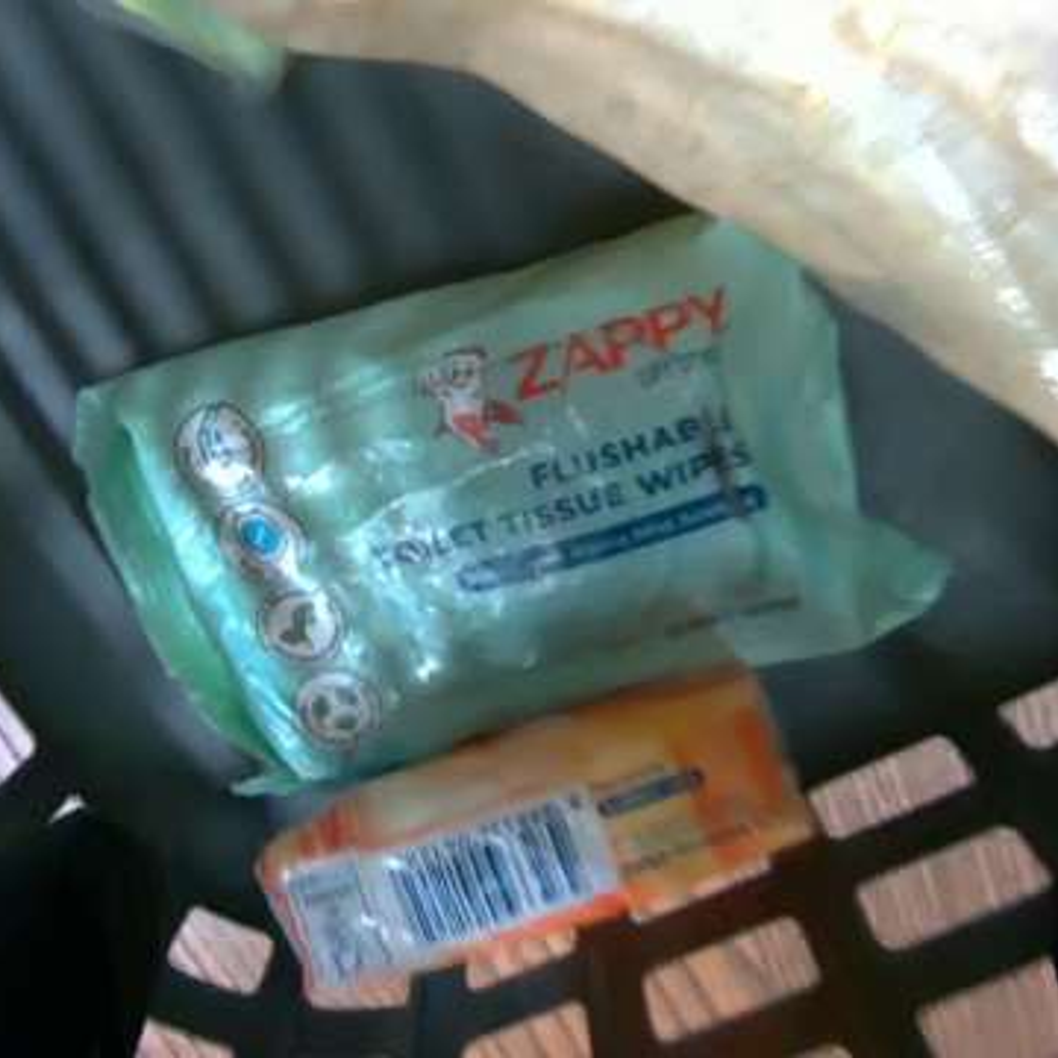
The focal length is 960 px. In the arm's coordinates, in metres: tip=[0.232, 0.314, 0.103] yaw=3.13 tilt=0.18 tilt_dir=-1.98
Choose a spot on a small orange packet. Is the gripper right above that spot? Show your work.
Small orange packet: pixel (589, 818)
Going straight down, the gripper lands at: (564, 633)
Error right in the image ≈ 0.002 m
Error up in the image ≈ -0.014 m
Image right, in the arm's axes = (cos(yaw), sin(yaw)) = (cos(3.13), sin(3.13)) = (-1.000, 0.012)
Image up, in the arm's axes = (-sin(yaw), cos(yaw)) = (-0.012, -1.000)
Move = error right × image right + error up × image up = 0.002 × (-1.000, 0.012) + (-0.014) × (-0.012, -1.000) = (-0.002, 0.014) m
Target = tip + move = (0.232, 0.314) + (-0.002, 0.014) = (0.230, 0.328) m
Length of the move = √((-0.002)² + 0.014²) = 0.014 m
Lined up (within 0.02 m)? 0.014 < 0.02, so yes
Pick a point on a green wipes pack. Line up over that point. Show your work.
Green wipes pack: pixel (471, 504)
Going straight down, the gripper lands at: (564, 633)
Error right in the image ≈ -0.014 m
Error up in the image ≈ 0.022 m
Image right, in the arm's axes = (cos(yaw), sin(yaw)) = (cos(3.13), sin(3.13)) = (-1.000, 0.012)
Image up, in the arm's axes = (-sin(yaw), cos(yaw)) = (-0.012, -1.000)
Move = error right × image right + error up × image up = -0.014 × (-1.000, 0.012) + 0.022 × (-0.012, -1.000) = (0.014, -0.022) m
Target = tip + move = (0.232, 0.314) + (0.014, -0.022) = (0.246, 0.292) m
Length of the move = √(0.014² + (-0.022)²) = 0.026 m
Already lined up (within 0.02 m)? 0.026 ≥ 0.02, so no
